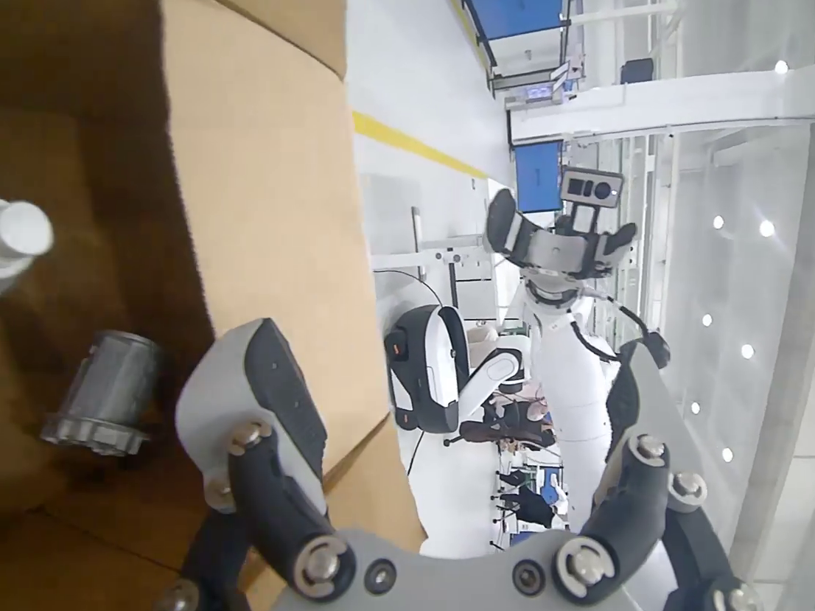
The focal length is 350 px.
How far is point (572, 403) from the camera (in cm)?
47.7
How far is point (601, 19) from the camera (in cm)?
504.1
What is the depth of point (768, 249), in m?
5.83
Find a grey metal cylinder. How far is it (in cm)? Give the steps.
Position in the image: (108, 397)
Endpoints: (90, 449), (118, 331)
Size in the image = sqrt((118 - 90)^2 + (449 - 331)^2) = 121 px
True size ≈ 6.7 cm
Depth = focal length * true size / size in the image = 350 * 6.7 / 121 = 19.4 cm
